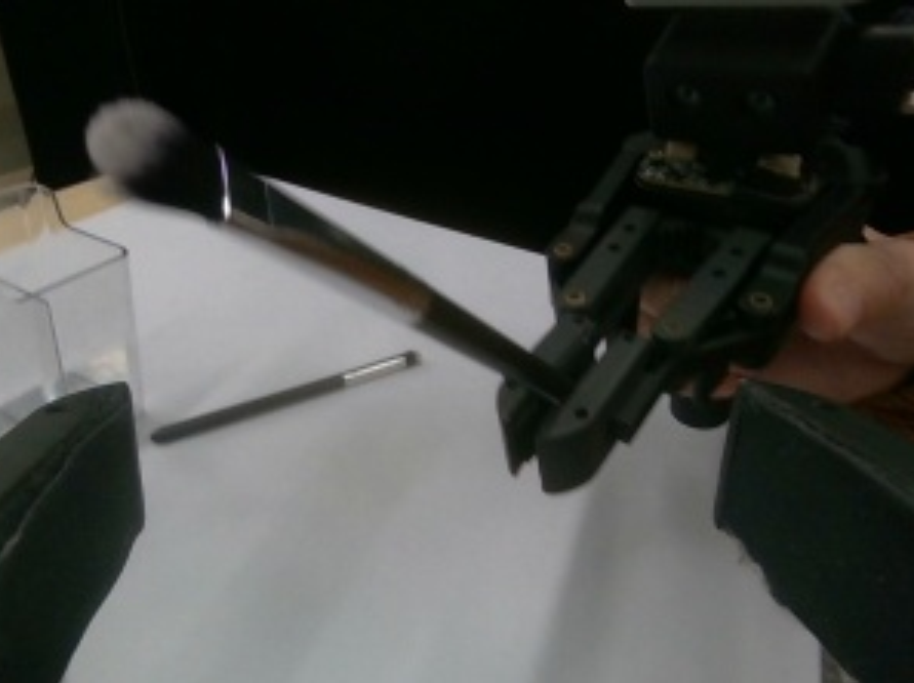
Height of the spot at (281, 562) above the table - 0.0 centimeters
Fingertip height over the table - 14.2 centimeters
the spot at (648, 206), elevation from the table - 14.5 centimeters
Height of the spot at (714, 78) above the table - 18.4 centimeters
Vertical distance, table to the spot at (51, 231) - 8.2 centimeters
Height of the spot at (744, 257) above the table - 14.6 centimeters
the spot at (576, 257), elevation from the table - 13.3 centimeters
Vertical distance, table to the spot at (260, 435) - 0.0 centimeters
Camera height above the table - 21.3 centimeters
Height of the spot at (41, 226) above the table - 8.4 centimeters
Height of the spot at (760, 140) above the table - 17.1 centimeters
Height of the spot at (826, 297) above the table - 14.1 centimeters
